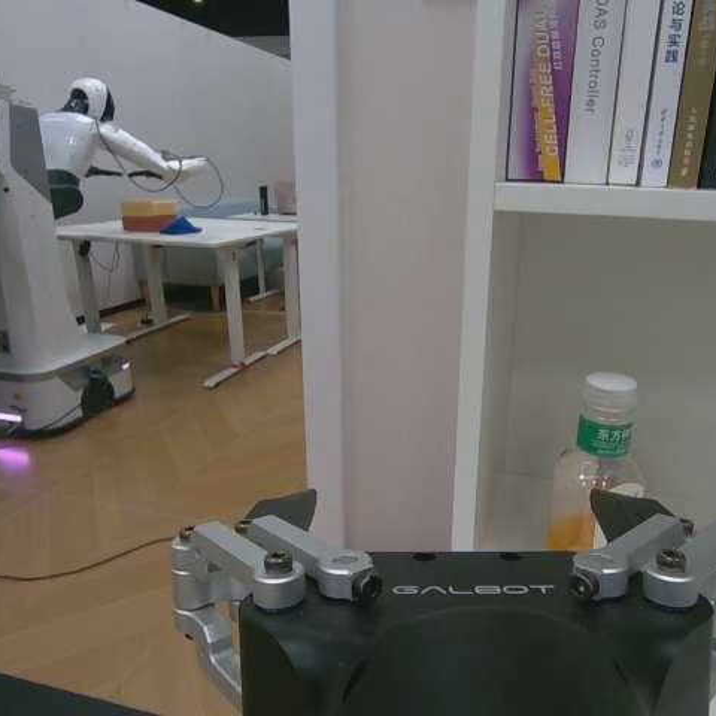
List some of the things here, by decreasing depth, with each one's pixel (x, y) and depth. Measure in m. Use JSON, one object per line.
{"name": "blue object", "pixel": [181, 225], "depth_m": 2.988}
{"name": "white table", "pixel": [221, 236], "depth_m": 2.946}
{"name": "brown box", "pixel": [137, 215], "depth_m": 2.896}
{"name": "plastic beverage bottle", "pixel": [600, 458], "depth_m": 0.451}
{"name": "book", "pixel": [545, 32], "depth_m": 0.407}
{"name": "book", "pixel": [597, 52], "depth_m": 0.402}
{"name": "book", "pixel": [640, 69], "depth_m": 0.395}
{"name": "book", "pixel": [674, 27], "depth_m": 0.383}

